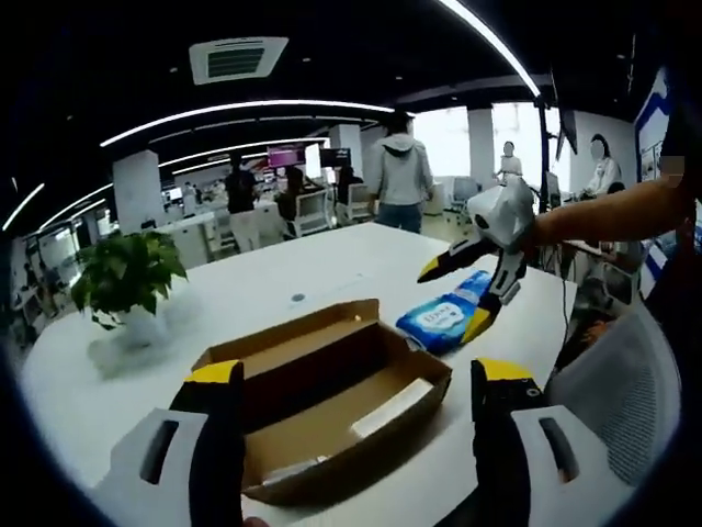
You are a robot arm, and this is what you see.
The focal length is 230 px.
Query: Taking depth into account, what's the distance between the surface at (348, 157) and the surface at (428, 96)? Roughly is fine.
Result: That's roughly 8 feet.
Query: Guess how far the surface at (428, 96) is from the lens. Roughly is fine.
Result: Somewhere near 13 feet.
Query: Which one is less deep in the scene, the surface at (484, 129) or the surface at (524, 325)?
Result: The surface at (524, 325), by the look of it.
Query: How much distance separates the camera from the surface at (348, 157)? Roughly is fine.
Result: The depth is 13 feet.
